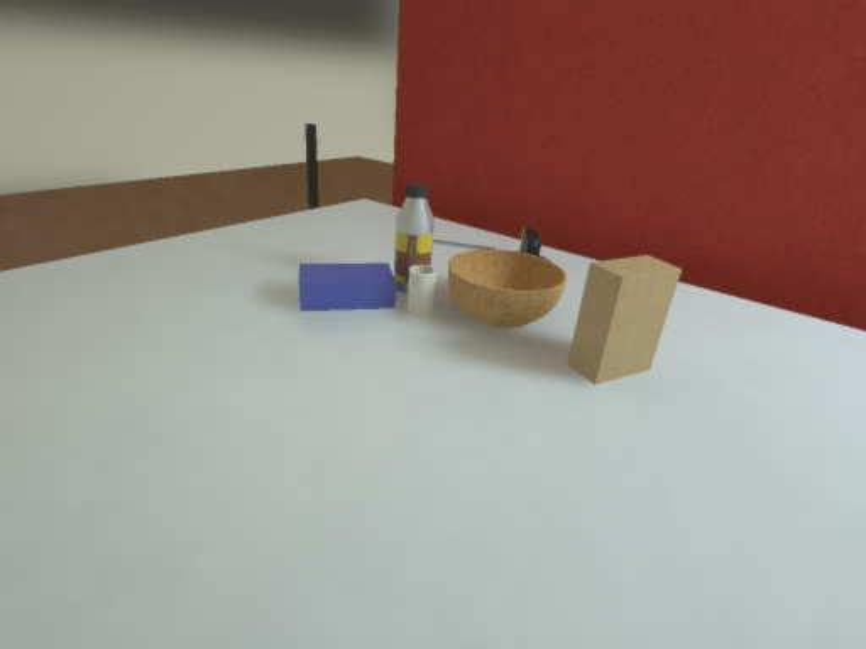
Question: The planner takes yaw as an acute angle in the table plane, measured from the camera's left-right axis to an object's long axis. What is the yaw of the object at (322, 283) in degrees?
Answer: 13 degrees.

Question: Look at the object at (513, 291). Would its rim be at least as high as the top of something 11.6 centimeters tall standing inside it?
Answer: No.

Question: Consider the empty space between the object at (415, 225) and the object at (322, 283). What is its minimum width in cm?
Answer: 0.9 centimeters.

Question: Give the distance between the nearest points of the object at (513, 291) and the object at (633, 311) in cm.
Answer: 6.3 centimeters.

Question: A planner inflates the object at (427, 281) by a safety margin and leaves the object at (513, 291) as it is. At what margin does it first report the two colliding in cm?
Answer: 1.5 centimeters.

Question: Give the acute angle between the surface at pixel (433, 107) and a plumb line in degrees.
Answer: 0 degrees.

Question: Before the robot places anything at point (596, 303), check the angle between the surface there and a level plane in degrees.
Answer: 90 degrees.

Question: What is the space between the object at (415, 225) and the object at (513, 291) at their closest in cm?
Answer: 3.8 centimeters.

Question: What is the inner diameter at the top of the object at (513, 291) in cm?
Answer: 14.4 centimeters.

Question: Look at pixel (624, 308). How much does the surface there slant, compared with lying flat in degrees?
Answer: 89 degrees.

